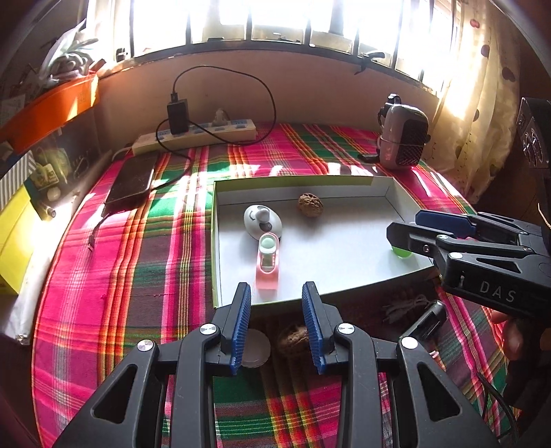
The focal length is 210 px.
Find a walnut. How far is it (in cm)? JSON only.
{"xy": [310, 204], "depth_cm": 22.1}
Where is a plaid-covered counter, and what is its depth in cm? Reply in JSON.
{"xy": [138, 258], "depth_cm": 18.6}
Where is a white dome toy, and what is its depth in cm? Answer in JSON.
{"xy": [262, 221], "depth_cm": 20.0}
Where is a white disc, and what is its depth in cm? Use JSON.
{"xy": [256, 348], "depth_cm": 12.6}
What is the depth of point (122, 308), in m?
0.147
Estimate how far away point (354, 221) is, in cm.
24.1
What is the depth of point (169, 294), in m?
0.164
